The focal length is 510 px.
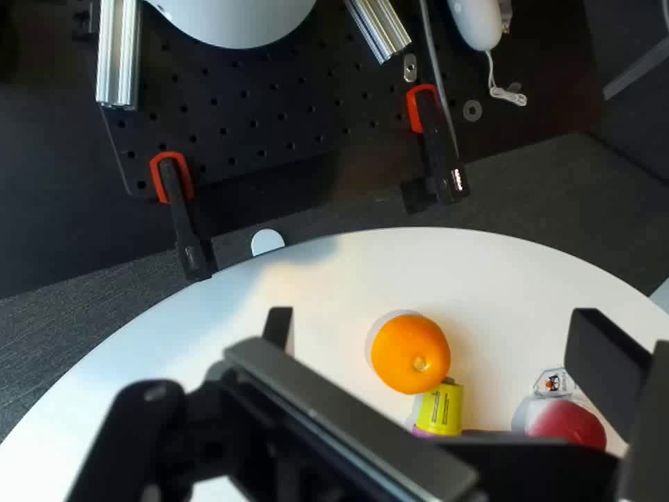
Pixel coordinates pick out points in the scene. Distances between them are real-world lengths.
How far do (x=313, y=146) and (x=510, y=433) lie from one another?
14.03 inches

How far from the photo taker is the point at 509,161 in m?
1.37

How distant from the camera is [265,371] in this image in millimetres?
106

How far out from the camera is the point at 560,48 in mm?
512

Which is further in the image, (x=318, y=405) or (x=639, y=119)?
(x=639, y=119)

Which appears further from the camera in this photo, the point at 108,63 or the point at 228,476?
the point at 108,63

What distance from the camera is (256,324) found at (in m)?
0.48

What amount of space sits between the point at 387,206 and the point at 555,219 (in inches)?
19.20

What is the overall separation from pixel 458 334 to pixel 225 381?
43.9cm

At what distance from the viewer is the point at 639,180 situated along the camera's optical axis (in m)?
1.45

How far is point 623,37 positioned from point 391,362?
54.21 inches

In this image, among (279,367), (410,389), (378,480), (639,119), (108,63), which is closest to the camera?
(378,480)

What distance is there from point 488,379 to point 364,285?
6.57 inches

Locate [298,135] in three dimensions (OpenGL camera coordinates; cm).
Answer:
(-3.3, 10.5, -46.6)

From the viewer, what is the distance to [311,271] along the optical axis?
1.604ft

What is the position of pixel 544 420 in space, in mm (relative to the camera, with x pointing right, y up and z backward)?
(209, -168, -507)

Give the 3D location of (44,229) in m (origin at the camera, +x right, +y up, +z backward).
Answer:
(-0.252, 0.019, -0.445)

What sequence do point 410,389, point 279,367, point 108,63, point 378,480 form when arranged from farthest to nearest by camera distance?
point 410,389
point 108,63
point 279,367
point 378,480

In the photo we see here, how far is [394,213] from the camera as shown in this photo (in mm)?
1281

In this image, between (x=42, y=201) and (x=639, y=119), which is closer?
(x=42, y=201)

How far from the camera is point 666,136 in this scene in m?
1.45

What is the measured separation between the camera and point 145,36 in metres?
0.44

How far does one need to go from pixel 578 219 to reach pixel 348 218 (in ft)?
2.17
